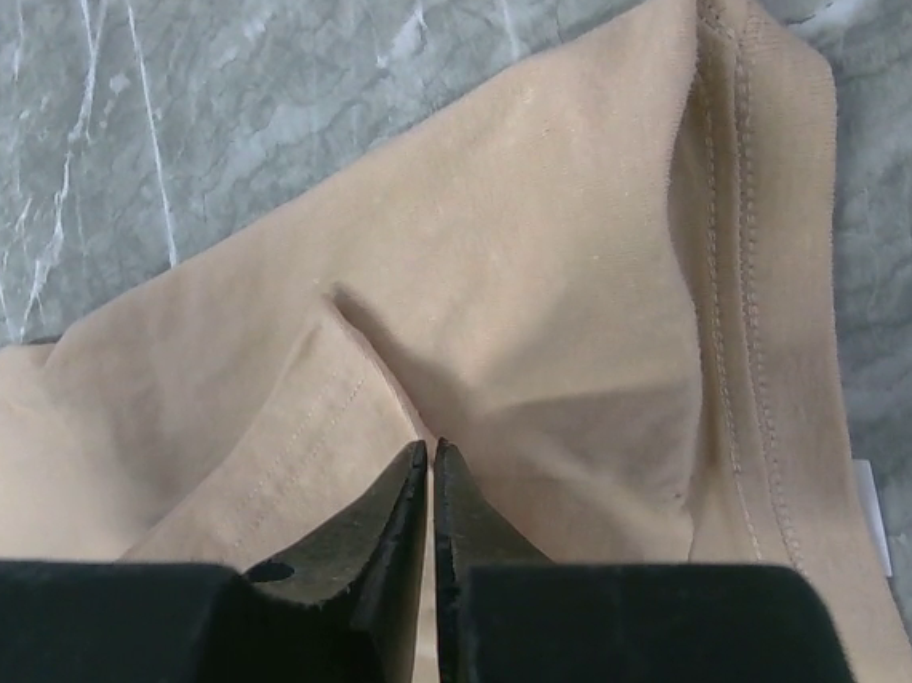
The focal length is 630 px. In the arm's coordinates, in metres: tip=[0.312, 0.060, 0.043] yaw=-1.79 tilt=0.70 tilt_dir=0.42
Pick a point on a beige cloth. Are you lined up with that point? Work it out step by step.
Beige cloth: at (570, 282)
Going straight down, the gripper lands at: (463, 430)
Offset right in the picture ≈ 0.029 m
Offset up in the picture ≈ 0.042 m
Picture right, in the arm's axes = (cos(yaw), sin(yaw)) = (cos(-1.79), sin(-1.79)) = (-0.217, -0.976)
Picture up, in the arm's axes = (-sin(yaw), cos(yaw)) = (0.976, -0.217)
Move = offset right × picture right + offset up × picture up = 0.029 × (-0.217, -0.976) + 0.042 × (0.976, -0.217) = (0.035, -0.037) m
Target = tip + move = (0.312, 0.060) + (0.035, -0.037) = (0.347, 0.023) m
Distance to move = √(0.035² + (-0.037)²) = 0.051 m
Lined up (within 0.02 m)? 0.051 ≥ 0.02, so no
